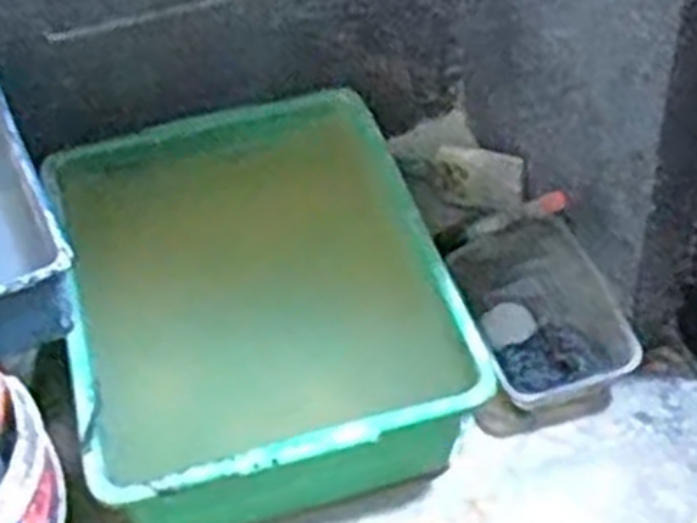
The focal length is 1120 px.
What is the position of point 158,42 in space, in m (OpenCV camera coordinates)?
(-0.177, -0.204, 1.030)

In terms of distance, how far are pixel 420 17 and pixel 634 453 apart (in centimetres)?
47.3

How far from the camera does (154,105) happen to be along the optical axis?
1.057 metres

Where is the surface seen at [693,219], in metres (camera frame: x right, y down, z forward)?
(0.266, -0.034, 0.873)

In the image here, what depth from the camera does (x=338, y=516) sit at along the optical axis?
0.903 metres

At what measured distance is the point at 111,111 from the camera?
3.437 ft

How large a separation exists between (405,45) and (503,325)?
320 millimetres

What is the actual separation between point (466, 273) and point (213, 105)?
29.2 centimetres

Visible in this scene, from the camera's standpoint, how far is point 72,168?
1022 millimetres

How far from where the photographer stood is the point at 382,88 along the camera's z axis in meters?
1.155

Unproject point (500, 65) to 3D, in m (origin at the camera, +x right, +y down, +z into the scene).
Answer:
(0.140, -0.182, 1.035)

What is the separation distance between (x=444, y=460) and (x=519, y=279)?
196 mm

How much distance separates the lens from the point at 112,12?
39.35 inches

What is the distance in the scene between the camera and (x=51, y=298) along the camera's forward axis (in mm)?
747

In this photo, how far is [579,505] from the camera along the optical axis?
916 millimetres

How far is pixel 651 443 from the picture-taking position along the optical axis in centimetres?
94.7
